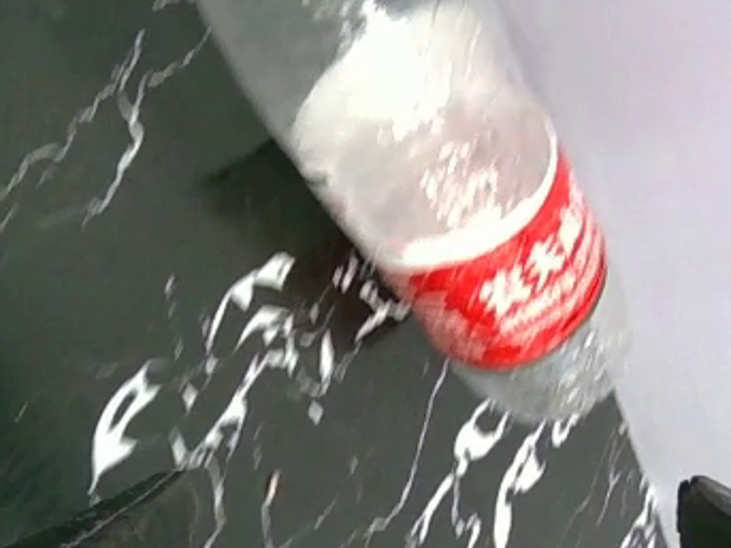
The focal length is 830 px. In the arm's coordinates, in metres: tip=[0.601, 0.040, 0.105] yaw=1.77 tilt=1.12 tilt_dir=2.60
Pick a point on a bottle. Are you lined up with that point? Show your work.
Bottle: at (344, 5)
Where the gripper would land, going straight down: (128, 433)
Error right in the picture ≈ 0.031 m
Error up in the picture ≈ 0.100 m
Picture right, in the arm's axes = (cos(yaw), sin(yaw)) = (cos(1.77), sin(1.77)) = (-0.198, 0.980)
Picture up, in the arm's axes = (-sin(yaw), cos(yaw)) = (-0.980, -0.198)
Move = error right * picture right + error up * picture up = 0.031 * (-0.198, 0.980) + 0.100 * (-0.980, -0.198) = (-0.104, 0.011) m
New position = tip + move = (0.601, 0.040) + (-0.104, 0.011) = (0.497, 0.051) m
Distance to move = sqrt((-0.104)^2 + 0.011^2) = 0.105 m
Lined up (within 0.02 m)? 0.105 >= 0.02, so no
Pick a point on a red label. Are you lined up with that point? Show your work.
Red label: at (495, 310)
Where the gripper would land, going straight down: (128, 433)
Error right in the picture ≈ 0.085 m
Error up in the picture ≈ 0.029 m
Picture right, in the arm's axes = (cos(yaw), sin(yaw)) = (cos(1.77), sin(1.77)) = (-0.198, 0.980)
Picture up, in the arm's axes = (-sin(yaw), cos(yaw)) = (-0.980, -0.198)
Move = error right * picture right + error up * picture up = 0.085 * (-0.198, 0.980) + 0.029 * (-0.980, -0.198) = (-0.045, 0.078) m
New position = tip + move = (0.601, 0.040) + (-0.045, 0.078) = (0.556, 0.118) m
Distance to move = sqrt((-0.045)^2 + 0.078^2) = 0.090 m
Lined up (within 0.02 m)? 0.090 >= 0.02, so no
